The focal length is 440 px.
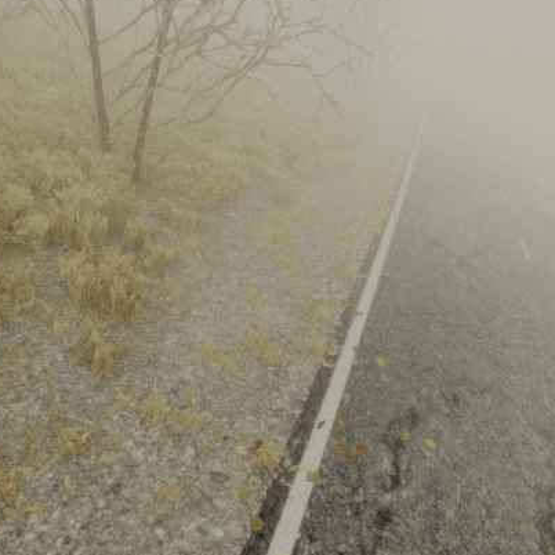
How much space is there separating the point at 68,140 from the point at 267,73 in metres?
12.0

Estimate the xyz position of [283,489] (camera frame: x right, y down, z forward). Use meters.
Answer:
(0.08, 1.77, 3.83)

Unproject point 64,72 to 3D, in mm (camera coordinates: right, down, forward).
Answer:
(-4063, -4014, 9002)

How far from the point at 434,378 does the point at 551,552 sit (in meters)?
2.08

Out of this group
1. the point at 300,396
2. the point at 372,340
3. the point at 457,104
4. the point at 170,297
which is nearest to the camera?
the point at 300,396

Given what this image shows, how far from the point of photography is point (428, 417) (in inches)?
194

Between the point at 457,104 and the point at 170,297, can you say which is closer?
the point at 170,297

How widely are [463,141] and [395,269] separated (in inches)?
707

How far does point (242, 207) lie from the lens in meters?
7.85

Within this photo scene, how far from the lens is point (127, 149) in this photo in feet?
24.2

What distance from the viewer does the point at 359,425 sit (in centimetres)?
456

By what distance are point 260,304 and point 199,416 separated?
190cm

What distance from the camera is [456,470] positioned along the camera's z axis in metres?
4.43

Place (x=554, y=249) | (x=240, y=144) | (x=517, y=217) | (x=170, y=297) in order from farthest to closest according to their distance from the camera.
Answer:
(x=517, y=217) > (x=554, y=249) > (x=240, y=144) > (x=170, y=297)

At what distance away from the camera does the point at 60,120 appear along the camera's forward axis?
25.3ft

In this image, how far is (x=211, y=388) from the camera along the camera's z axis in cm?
458

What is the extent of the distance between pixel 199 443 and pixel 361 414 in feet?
5.50

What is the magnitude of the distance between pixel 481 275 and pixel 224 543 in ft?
23.6

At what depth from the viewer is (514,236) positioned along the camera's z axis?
11.6 m

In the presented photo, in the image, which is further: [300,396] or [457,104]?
[457,104]

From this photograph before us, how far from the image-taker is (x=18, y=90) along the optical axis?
8398mm

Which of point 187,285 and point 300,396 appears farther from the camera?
point 187,285

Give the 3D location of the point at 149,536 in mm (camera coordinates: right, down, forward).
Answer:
(-874, 1828, 3392)
